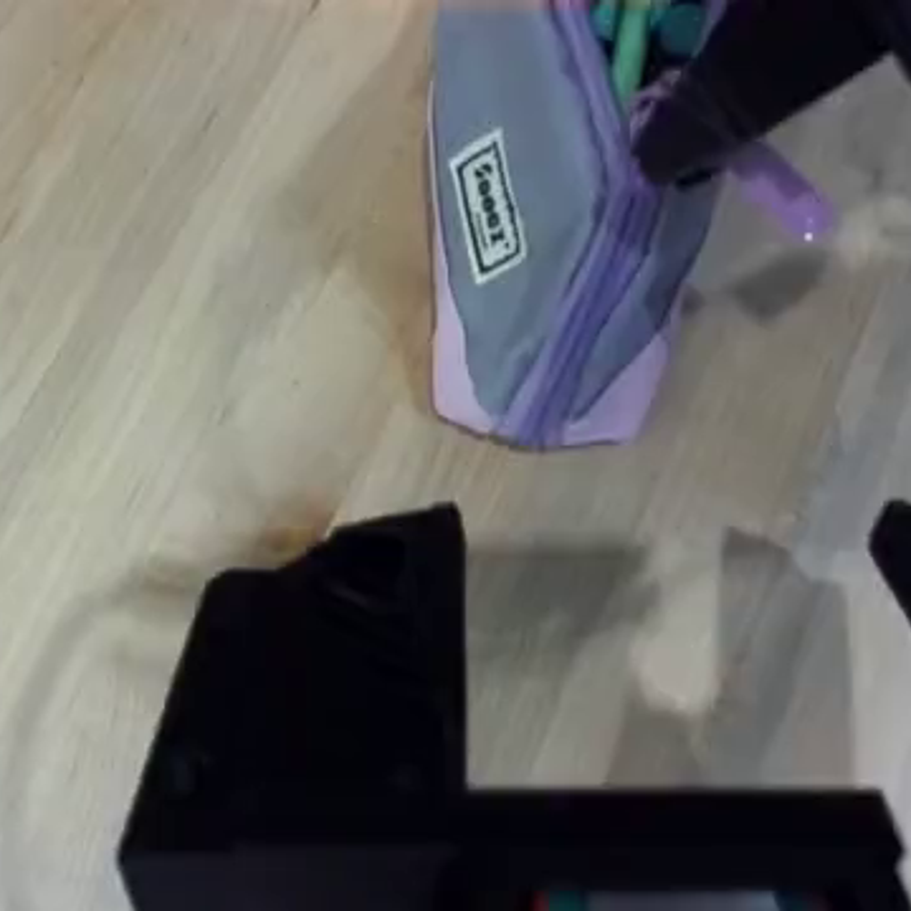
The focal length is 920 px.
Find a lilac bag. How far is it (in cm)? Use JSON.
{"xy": [565, 241], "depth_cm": 23.8}
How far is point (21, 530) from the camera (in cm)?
29.2
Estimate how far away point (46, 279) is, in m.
0.308
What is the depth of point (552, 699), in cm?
29.4
